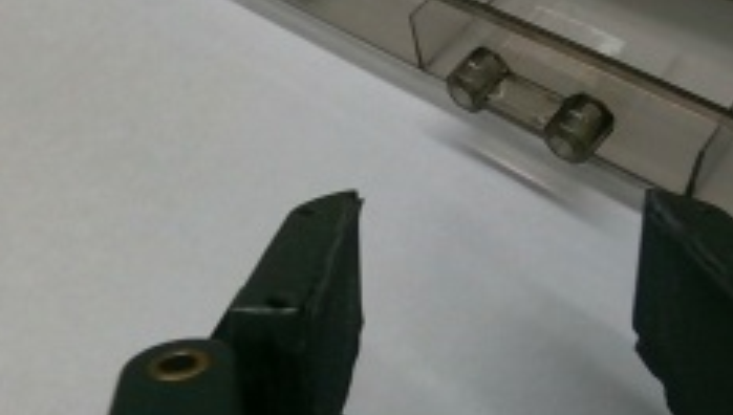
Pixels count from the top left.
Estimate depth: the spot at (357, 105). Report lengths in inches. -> Roughly 6.6 inches from the viewpoint.
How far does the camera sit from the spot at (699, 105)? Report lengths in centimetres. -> Its depth is about 11.1 centimetres.
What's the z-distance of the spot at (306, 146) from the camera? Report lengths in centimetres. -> It's about 16.3 centimetres away.
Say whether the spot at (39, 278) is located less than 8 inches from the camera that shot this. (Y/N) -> Y.
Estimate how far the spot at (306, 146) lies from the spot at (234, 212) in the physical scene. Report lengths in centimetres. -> About 2.3 centimetres, straight-line.
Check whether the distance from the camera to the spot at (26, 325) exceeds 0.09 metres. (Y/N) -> Y.
